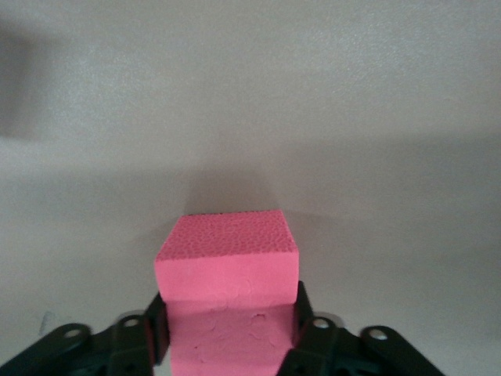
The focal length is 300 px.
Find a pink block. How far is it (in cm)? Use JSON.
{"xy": [227, 268], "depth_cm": 12.7}
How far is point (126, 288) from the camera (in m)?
0.191
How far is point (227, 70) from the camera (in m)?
0.161
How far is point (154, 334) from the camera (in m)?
0.120
